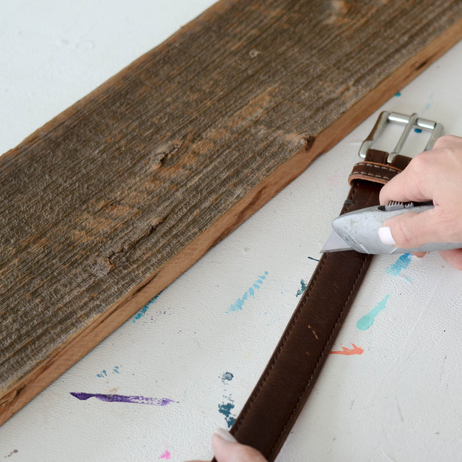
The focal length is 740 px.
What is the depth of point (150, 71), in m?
0.504
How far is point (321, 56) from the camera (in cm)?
51.6
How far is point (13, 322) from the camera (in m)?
0.410
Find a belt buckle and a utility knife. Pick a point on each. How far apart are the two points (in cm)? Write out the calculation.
Belt buckle: pixel (408, 127), depth: about 49.3 cm
Utility knife: pixel (374, 219), depth: about 42.2 cm
Difference in the image plane: about 6.9 cm
Depth difference = 49.3 - 42.2 = 7.1 cm
Total distance = sqrt(difference in the image plane^2 + depth difference^2) = sqrt(6.9^2 + 7.1^2) = 9.9 cm
